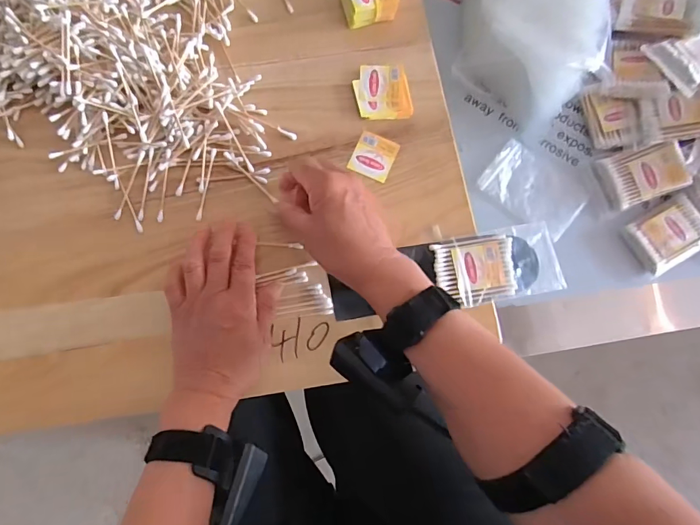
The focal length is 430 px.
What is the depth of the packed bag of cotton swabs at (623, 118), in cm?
45.4
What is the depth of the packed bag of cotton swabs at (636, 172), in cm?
45.1
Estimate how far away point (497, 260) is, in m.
0.39
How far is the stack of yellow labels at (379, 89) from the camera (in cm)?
42.3
